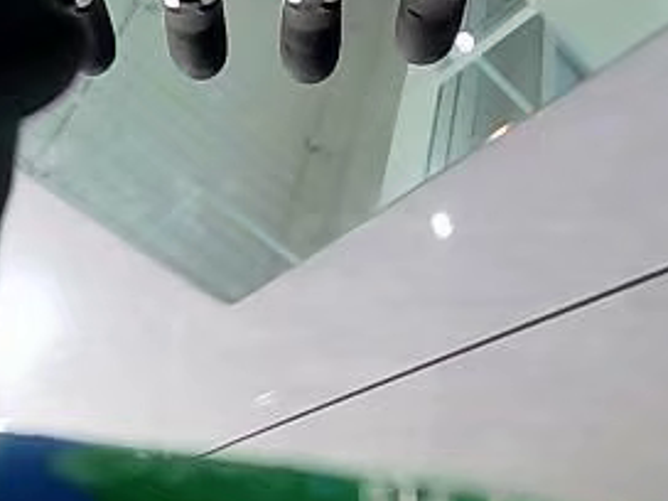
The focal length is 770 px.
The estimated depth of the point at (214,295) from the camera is 833 millimeters.
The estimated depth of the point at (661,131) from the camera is 582 millimeters.
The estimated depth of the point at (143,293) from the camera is 895 millimeters.
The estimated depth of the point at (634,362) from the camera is 714 millimeters.
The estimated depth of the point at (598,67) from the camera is 561 millimeters.
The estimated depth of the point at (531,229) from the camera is 669 millimeters.
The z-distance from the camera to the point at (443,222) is 687 millimeters.
